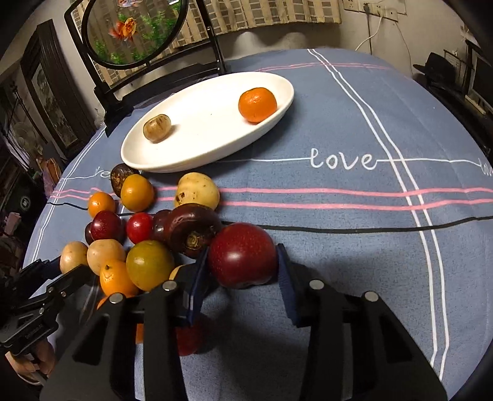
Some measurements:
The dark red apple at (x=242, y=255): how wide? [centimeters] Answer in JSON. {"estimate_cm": 3.9}
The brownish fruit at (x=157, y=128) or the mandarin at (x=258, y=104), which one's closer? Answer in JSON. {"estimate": "mandarin"}
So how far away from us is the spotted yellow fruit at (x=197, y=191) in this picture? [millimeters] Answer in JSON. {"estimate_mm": 140}
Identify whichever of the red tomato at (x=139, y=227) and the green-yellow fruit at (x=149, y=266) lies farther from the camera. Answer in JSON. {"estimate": "red tomato"}
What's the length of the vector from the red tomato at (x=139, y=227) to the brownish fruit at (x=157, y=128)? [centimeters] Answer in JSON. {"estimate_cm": 15.7}
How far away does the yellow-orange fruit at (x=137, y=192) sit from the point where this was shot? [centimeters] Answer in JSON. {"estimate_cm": 16.7}
